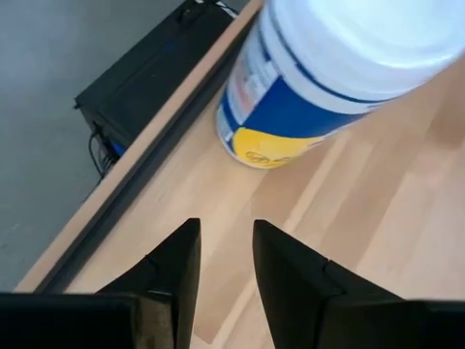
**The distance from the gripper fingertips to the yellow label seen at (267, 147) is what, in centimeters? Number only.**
18.3

